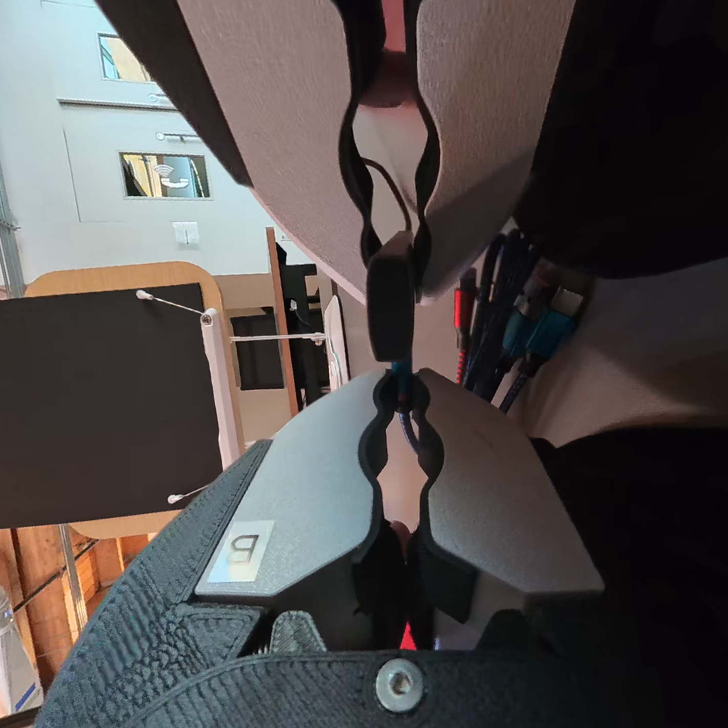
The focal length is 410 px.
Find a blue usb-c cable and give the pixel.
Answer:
[402,372]

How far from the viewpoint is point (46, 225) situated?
4437mm

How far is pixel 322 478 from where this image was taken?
0.275 ft

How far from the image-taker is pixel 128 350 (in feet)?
1.81

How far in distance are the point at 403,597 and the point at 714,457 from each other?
0.07 metres

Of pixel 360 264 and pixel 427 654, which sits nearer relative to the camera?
pixel 427 654

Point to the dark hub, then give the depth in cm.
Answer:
(391, 307), 8.1 cm

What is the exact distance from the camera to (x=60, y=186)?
14.718 ft

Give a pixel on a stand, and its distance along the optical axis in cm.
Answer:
(63, 400), 55.9 cm

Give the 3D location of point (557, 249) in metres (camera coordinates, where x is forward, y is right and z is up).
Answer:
(0.107, 0.052, 0.029)

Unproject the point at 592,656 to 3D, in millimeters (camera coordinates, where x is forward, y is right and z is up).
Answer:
(49, 31, -39)

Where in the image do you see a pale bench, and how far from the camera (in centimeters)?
(711, 336), 8.3 centimeters

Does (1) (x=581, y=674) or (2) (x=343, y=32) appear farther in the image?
(2) (x=343, y=32)

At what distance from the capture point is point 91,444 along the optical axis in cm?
55.7

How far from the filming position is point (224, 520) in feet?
0.25

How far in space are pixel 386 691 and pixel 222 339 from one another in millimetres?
527

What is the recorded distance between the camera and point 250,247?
15.846 ft

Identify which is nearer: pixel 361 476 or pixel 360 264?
pixel 361 476

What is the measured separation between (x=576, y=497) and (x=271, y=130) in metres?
0.09

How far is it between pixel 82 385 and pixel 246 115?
22.67 inches

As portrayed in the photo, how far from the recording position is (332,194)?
0.10 m
